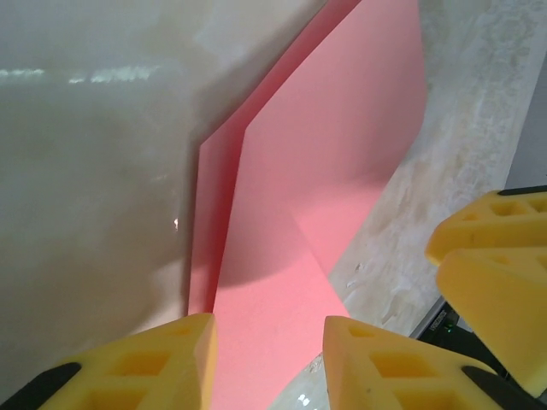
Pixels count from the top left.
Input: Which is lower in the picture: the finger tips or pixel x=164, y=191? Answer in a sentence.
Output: The finger tips are lower in the picture.
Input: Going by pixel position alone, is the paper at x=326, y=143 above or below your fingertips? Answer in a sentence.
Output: In the shot, the paper at x=326, y=143 is above the fingertips.
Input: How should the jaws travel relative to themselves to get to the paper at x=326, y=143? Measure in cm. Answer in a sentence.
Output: It needs 2.1 centimeters to the right, 3.7 centimeters up and 5.9 centimeters forward.
